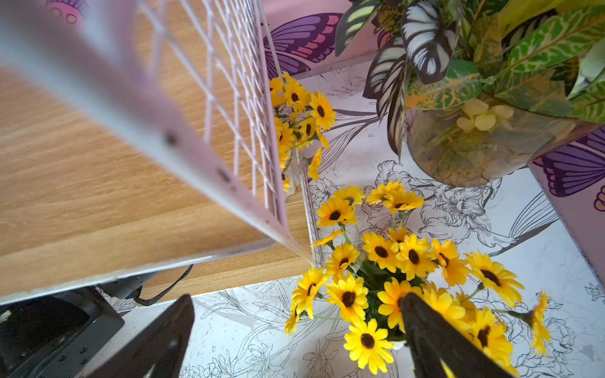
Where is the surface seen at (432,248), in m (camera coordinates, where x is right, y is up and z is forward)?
(0.118, -0.051, 0.186)

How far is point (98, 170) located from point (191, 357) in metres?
0.300

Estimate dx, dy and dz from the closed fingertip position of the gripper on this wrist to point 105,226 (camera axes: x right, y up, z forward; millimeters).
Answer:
(-93, 32, 7)

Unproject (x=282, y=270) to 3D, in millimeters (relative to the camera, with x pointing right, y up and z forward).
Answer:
(-21, -116, 311)

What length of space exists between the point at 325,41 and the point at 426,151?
0.903 ft

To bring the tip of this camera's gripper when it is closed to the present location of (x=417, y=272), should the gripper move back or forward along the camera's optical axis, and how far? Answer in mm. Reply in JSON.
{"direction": "forward", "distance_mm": 83}

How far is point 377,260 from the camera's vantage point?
0.578 ft

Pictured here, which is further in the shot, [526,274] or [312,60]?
[312,60]

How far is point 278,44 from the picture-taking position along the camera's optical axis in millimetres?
411

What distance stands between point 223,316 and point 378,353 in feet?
0.759

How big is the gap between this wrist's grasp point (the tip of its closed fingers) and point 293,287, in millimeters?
230

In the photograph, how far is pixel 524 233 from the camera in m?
0.279

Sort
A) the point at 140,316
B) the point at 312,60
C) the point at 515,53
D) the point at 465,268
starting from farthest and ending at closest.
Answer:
the point at 312,60, the point at 140,316, the point at 465,268, the point at 515,53

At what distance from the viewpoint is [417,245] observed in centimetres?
19.0

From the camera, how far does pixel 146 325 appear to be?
1.068 feet

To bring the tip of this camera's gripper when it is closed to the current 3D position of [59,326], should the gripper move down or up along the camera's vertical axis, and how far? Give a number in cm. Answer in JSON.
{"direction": "down", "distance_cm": 4.9}

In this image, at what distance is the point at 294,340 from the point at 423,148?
0.314 meters

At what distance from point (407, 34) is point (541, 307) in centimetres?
18.7

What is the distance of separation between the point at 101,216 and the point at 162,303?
0.296 m

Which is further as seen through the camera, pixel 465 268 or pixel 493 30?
pixel 465 268

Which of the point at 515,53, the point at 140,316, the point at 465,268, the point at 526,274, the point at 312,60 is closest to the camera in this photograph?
the point at 515,53

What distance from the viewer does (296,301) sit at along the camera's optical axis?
188 millimetres

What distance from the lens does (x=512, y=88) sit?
0.524 ft

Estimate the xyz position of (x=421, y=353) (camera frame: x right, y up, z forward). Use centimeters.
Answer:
(4.9, -6.2, 8.3)

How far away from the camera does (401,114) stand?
15.3 centimetres

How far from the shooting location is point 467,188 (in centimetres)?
31.1

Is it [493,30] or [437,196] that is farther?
[437,196]
